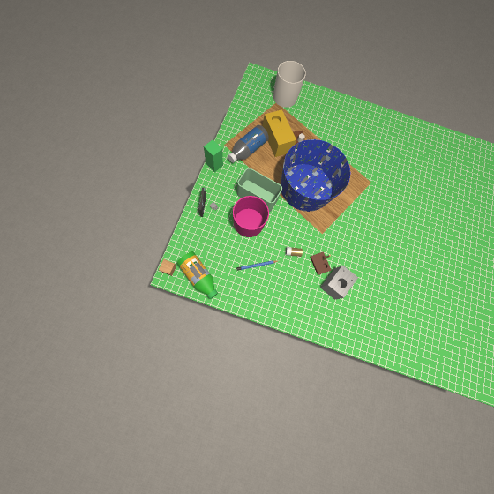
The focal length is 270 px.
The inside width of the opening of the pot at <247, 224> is 4 in.
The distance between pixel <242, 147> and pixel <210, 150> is 5 in.
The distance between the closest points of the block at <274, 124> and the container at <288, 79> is 3 in.
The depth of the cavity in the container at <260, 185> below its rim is 3 in.
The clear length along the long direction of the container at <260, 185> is 5 in.
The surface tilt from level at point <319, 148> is 84 deg.
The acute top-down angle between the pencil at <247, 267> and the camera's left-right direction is 12 deg.
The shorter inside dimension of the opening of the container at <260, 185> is 3 in.
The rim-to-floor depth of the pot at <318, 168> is 5 in.
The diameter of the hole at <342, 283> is 1 in.
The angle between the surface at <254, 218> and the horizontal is 0 deg.
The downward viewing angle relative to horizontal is 74 deg.
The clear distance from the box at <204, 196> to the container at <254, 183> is 4 in.
